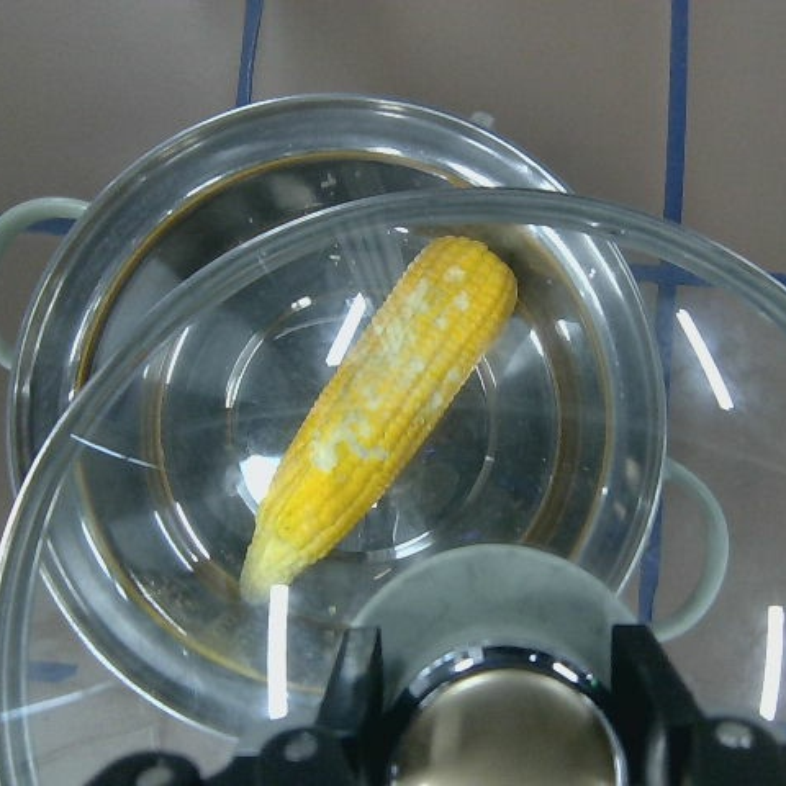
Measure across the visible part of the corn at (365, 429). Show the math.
Actual span ≈ 18.0 cm
Edges: (248, 600), (489, 249)
Span in pixels = √((489 - 248)² + (600 - 249)²) = 426 px
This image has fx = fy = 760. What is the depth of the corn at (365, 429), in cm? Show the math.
Distance from the camera = focal length × actual span / span in pixels = 760 × 18.0 / 426 = 32.1 cm
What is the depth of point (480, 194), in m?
0.21
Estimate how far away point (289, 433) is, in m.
0.34
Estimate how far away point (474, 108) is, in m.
0.43
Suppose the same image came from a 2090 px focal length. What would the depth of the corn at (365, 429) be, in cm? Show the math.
Distance from the camera = focal length × actual span / span in pixels = 2090 × 18.0 / 426 = 88.3 cm
